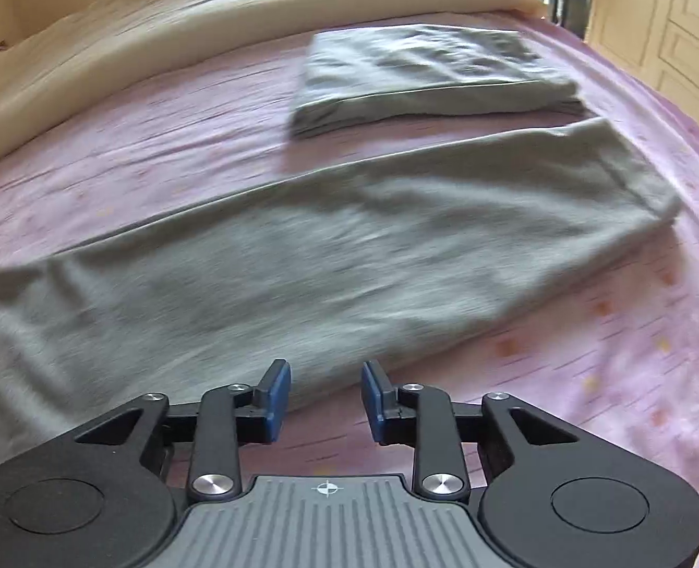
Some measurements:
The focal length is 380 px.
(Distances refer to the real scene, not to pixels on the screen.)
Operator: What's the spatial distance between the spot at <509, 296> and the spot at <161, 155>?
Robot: 14.7 in
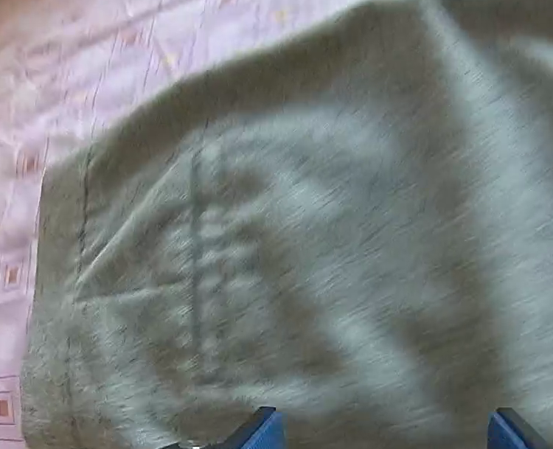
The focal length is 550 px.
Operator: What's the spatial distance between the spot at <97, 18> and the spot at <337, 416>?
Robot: 15.8 in
